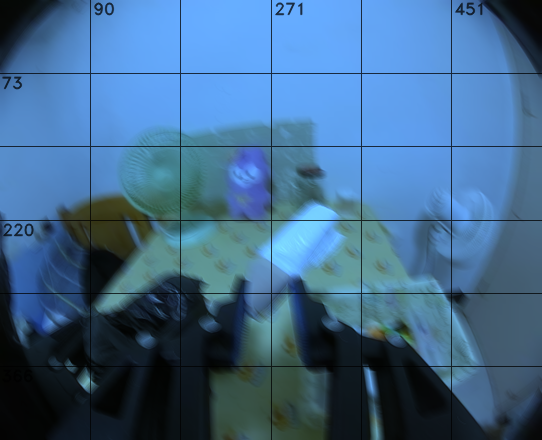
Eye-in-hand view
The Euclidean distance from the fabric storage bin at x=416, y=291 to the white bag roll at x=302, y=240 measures 225 mm.
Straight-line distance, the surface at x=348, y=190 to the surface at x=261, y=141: 310 mm.
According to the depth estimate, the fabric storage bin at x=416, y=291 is 231 mm from the camera.
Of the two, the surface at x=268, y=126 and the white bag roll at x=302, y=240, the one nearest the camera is the white bag roll at x=302, y=240.
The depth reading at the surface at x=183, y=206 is 509 mm.
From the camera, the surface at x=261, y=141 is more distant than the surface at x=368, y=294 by 390 mm.
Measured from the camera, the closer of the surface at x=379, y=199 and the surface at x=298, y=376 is the surface at x=298, y=376.
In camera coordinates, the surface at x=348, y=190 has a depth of 591 mm.
